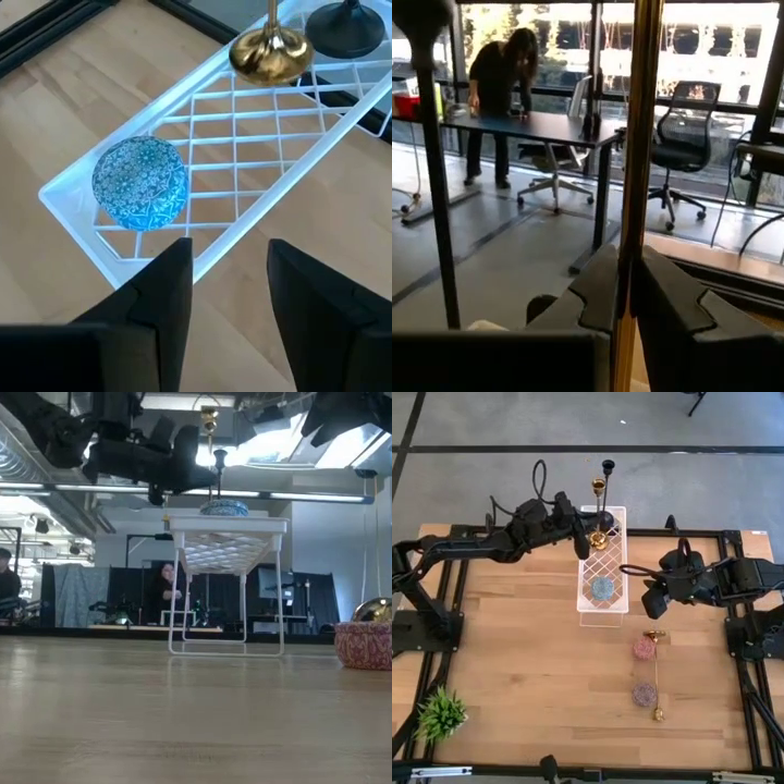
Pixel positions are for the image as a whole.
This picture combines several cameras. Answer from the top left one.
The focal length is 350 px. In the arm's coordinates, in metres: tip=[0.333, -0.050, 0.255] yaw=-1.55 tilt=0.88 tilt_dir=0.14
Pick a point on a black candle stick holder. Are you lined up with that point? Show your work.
Black candle stick holder: pixel (344, 25)
Spot straight below the gripper: (251, 347)
Gap right in the picture ≈ 0.099 m
Gap up in the picture ≈ 0.241 m
Picture right, in the arm's axes = (cos(yaw), sin(yaw)) = (cos(-1.55), sin(-1.55)) = (0.021, -1.000)
Picture up, in the arm's axes = (-sin(yaw), cos(yaw)) = (1.000, 0.021)
Move = gap right × picture right + gap up × picture up = 0.099 × (0.021, -1.000) + 0.241 × (1.000, 0.021) = (0.243, -0.094) m
New position = tip + move = (0.333, -0.050) + (0.243, -0.094) = (0.576, -0.144) m
Distance to move = √(0.243² + (-0.094)²) = 0.261 m
Lined up (within 0.02 m)? 0.261 ≥ 0.02, so no
